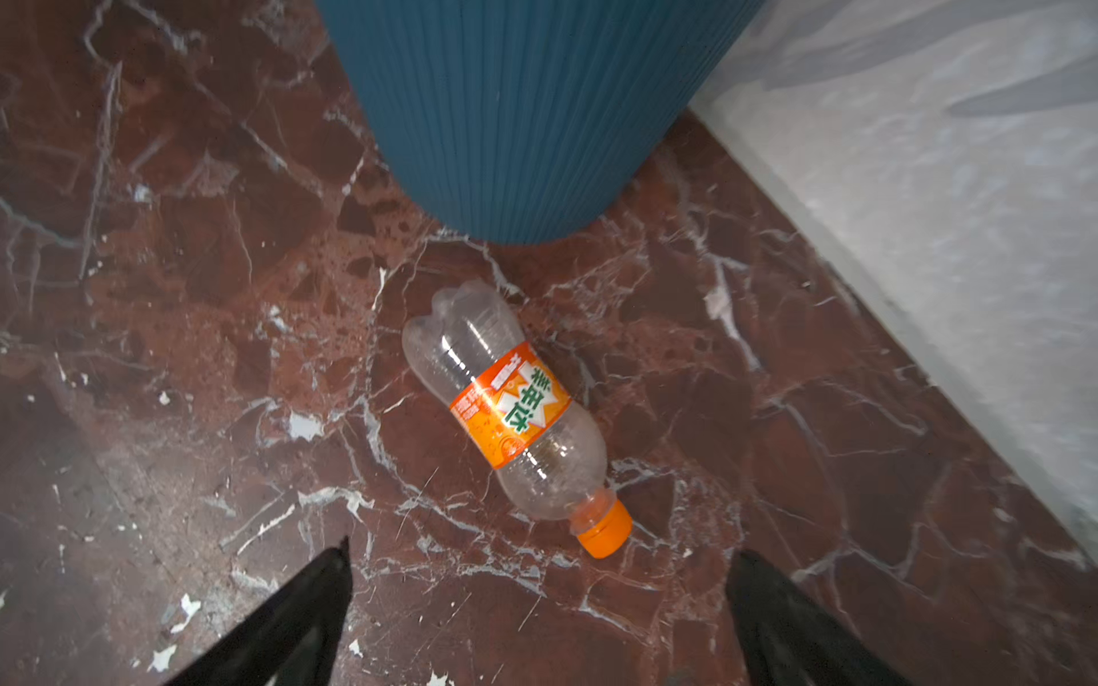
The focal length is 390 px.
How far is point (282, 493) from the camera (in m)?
0.223
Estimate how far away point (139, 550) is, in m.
0.207
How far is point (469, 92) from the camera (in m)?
0.146
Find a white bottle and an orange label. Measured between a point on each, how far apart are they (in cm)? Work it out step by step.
White bottle: at (470, 355), depth ≈ 19.7 cm
Orange label: at (516, 398), depth ≈ 19.4 cm
Offset in the image plane ≈ 3.1 cm
Depth offset = 19.7 - 19.4 = 0.3 cm
Straight-line distance = √(offset in the image plane² + depth offset²) = √(3.1² + 0.3²) = 3.1 cm
